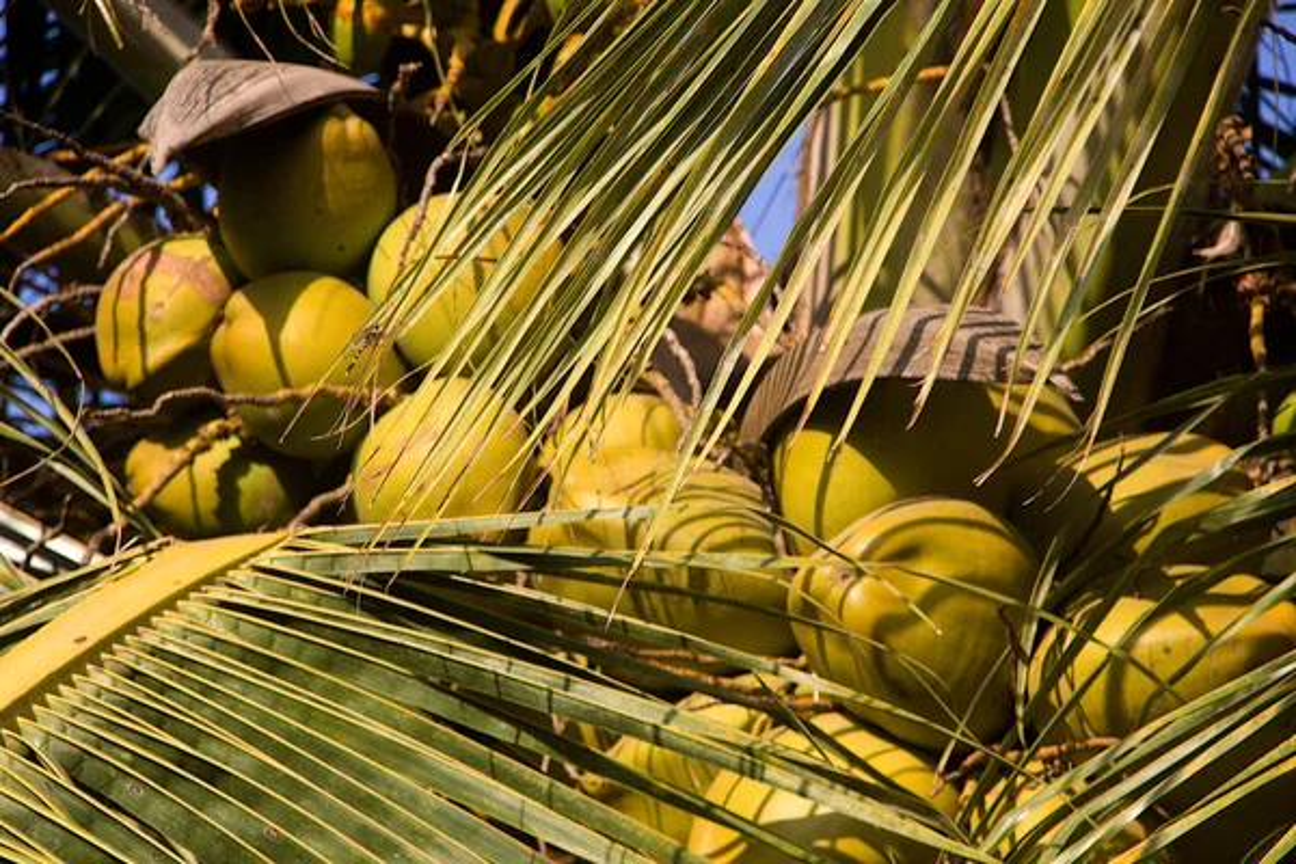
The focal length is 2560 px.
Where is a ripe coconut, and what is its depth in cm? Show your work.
Position in the image: (908, 452)
Edges: (774, 480), (1074, 417)
Size in pixels = √((1074 − 774)² + (480 − 417)²) = 307 px
Physical size ≈ 28.7 cm
Distance from the camera = focal length × physical size ÷ size in pixels = 2560 × 28.7 ÷ 307 = 239.3 cm
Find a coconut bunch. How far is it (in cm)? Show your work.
Position in the image: (303, 338)
Edges: (286, 523), (307, 113)
Size in pixels = √((307 − 286)² + (523 − 113)²) = 411 px
Physical size ≈ 43.8 cm
Distance from the camera = focal length × physical size ÷ size in pixels = 2560 × 43.8 ÷ 411 = 272.8 cm
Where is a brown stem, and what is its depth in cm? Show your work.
Position in the image: (236, 400)
Edges: (87, 417), (394, 392)
Size in pixels = √((394 − 87)² + (417 − 392)²) = 308 px
Physical size ≈ 31.8 cm
Distance from the camera = focal length × physical size ÷ size in pixels = 2560 × 31.8 ÷ 308 = 264.3 cm
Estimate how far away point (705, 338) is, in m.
2.820
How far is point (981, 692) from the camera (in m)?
2.222
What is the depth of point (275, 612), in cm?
213.2
